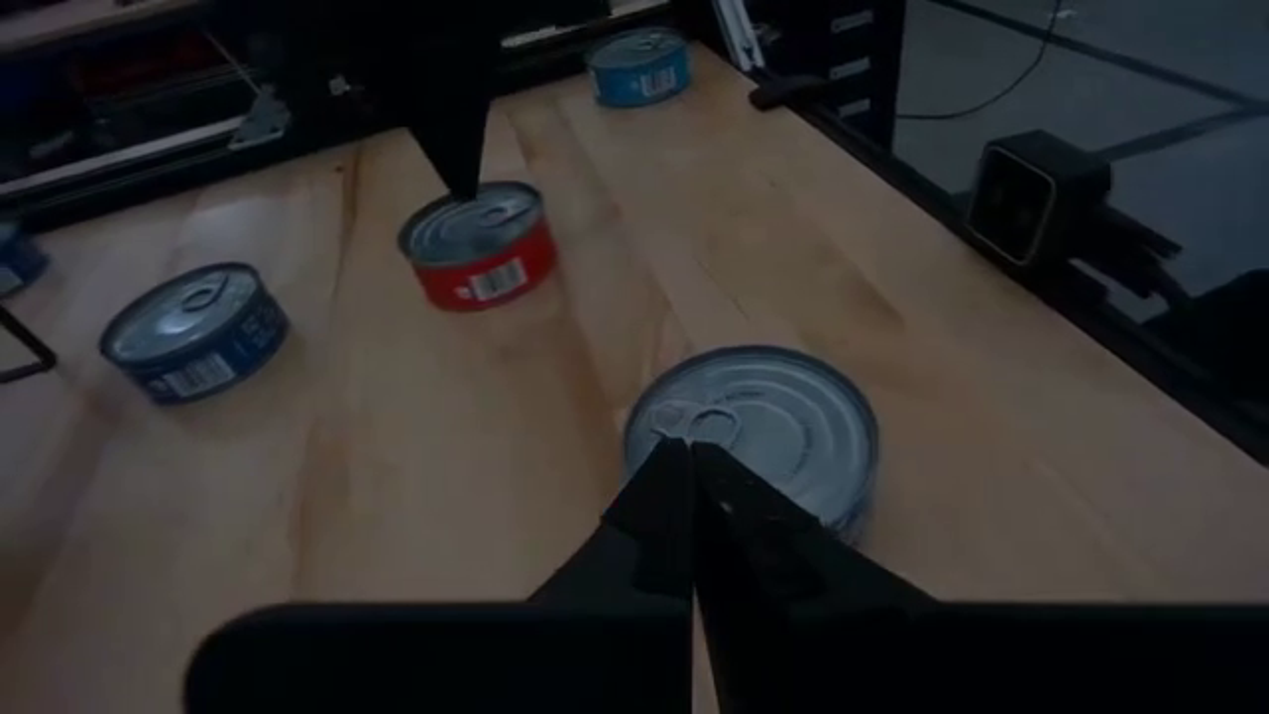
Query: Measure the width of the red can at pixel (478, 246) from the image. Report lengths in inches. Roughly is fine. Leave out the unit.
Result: 3
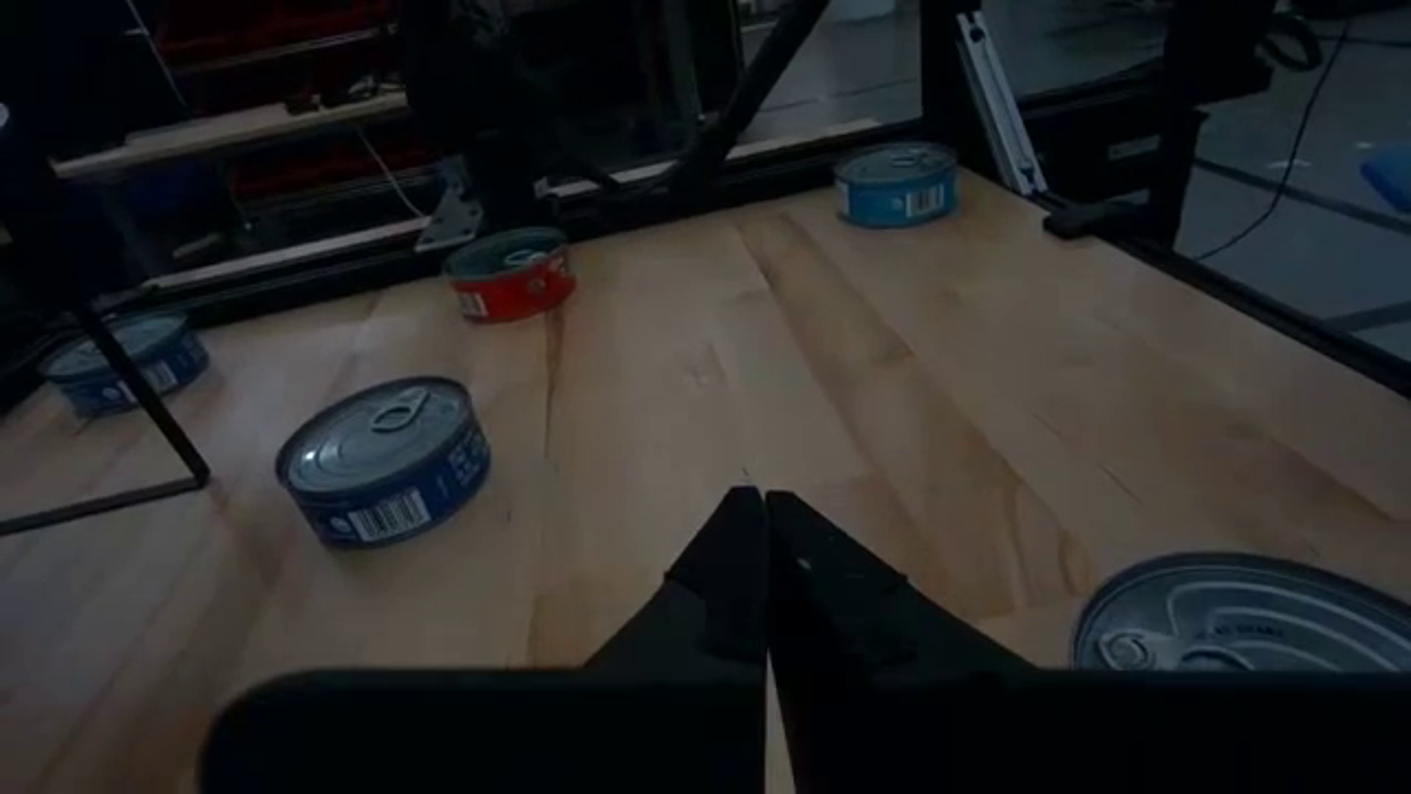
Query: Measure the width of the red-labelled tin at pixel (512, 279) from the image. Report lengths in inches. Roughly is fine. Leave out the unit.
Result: 3
